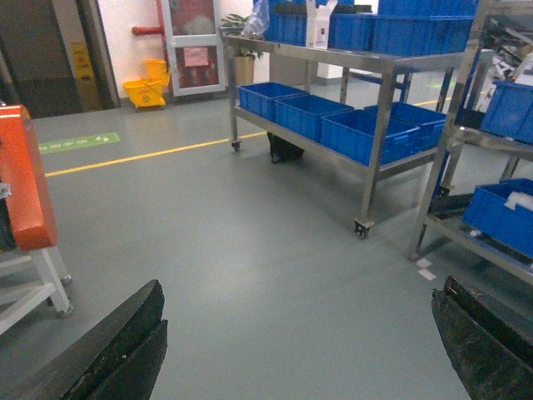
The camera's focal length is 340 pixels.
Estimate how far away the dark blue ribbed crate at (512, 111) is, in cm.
110.2
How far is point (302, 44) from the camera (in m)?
1.986
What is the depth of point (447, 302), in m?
0.097
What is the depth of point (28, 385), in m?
0.066
